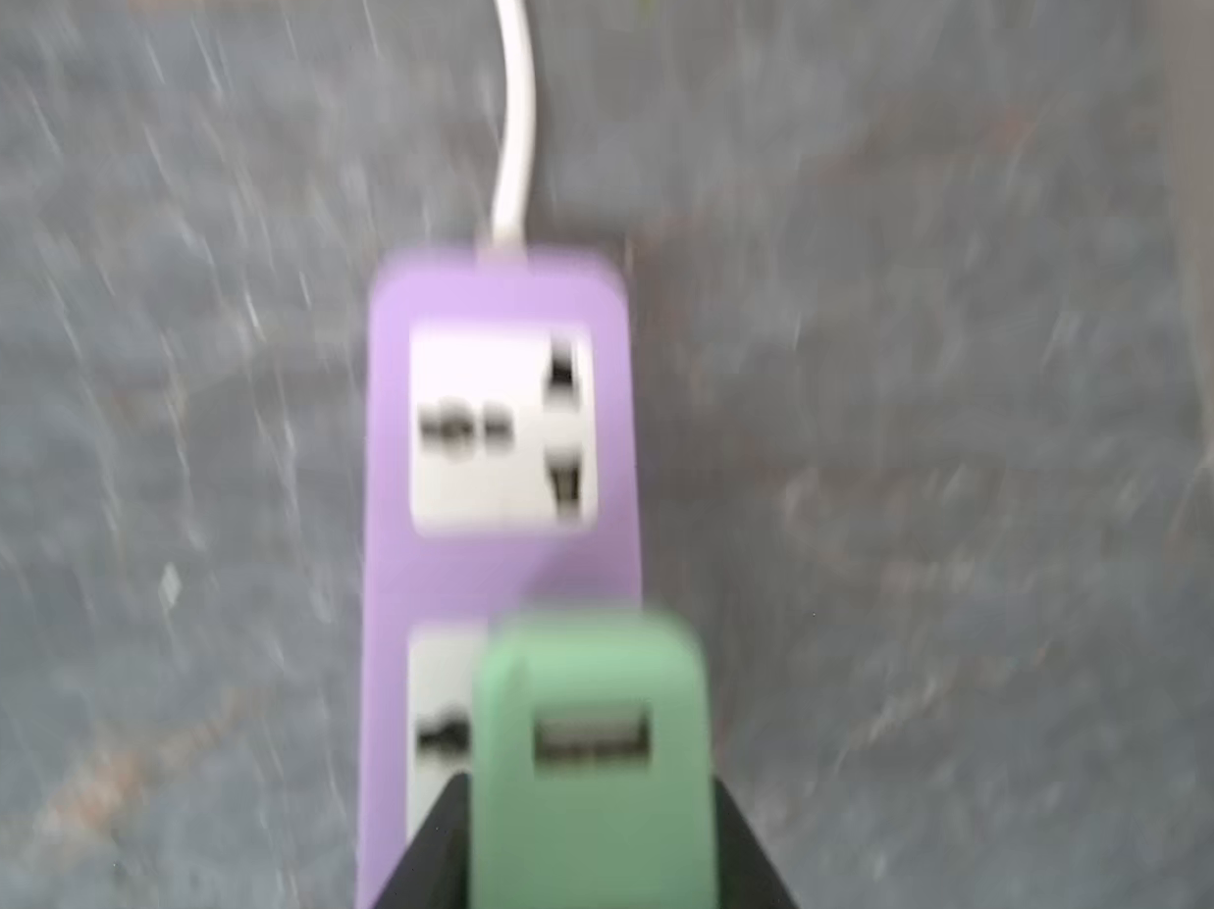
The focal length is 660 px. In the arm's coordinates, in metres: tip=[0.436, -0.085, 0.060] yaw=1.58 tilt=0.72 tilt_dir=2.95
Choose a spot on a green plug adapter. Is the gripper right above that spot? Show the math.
Green plug adapter: at (589, 757)
Going straight down, the gripper lands at: (599, 806)
Gap right in the image ≈ -0.006 m
Gap up in the image ≈ 0.012 m
Image right, in the arm's axes = (cos(yaw), sin(yaw)) = (cos(1.58), sin(1.58)) = (-0.009, 1.000)
Image up, in the arm's axes = (-sin(yaw), cos(yaw)) = (-1.000, -0.009)
Move = gap right · image right + gap up · image up = -0.006 · (-0.009, 1.000) + 0.012 · (-1.000, -0.009) = (-0.012, -0.006) m
New position = tip + move = (0.436, -0.085) + (-0.012, -0.006) = (0.424, -0.091) m
Length of the move = √((-0.012)² + (-0.006)²) = 0.013 m
Lined up (within 0.02 m)? 0.013 < 0.02, so yes
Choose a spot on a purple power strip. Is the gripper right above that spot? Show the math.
Purple power strip: at (501, 431)
Going straight down, the gripper lands at: (599, 806)
Gap right in the image ≈ -0.016 m
Gap up in the image ≈ 0.054 m
Image right, in the arm's axes = (cos(yaw), sin(yaw)) = (cos(1.58), sin(1.58)) = (-0.009, 1.000)
Image up, in the arm's axes = (-sin(yaw), cos(yaw)) = (-1.000, -0.009)
Move = gap right · image right + gap up · image up = -0.016 · (-0.009, 1.000) + 0.054 · (-1.000, -0.009) = (-0.054, -0.016) m
New position = tip + move = (0.436, -0.085) + (-0.054, -0.016) = (0.382, -0.101) m
Length of the move = √((-0.054)² + (-0.016)²) = 0.056 m
Lined up (within 0.02 m)? 0.056 ≥ 0.02, so no
